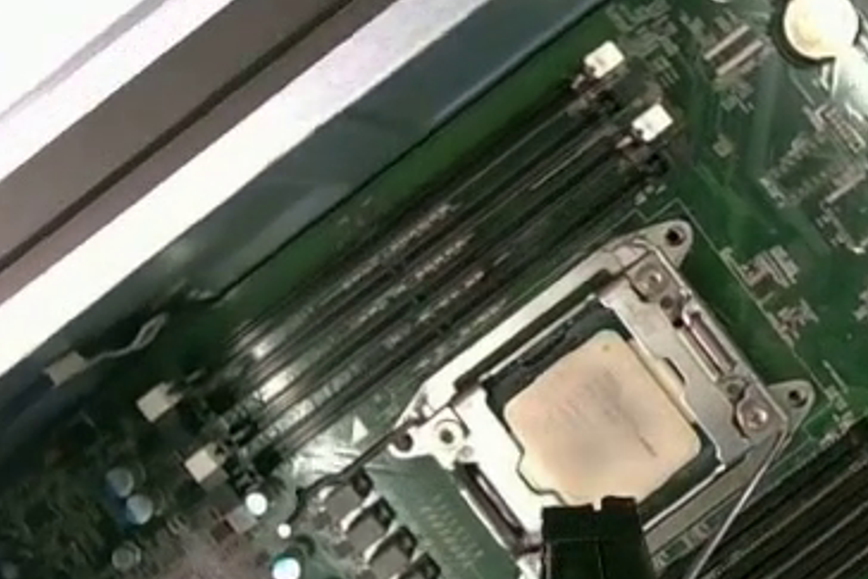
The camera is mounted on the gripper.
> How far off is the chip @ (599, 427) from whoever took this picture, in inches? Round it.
10 in
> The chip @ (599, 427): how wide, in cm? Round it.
4 cm
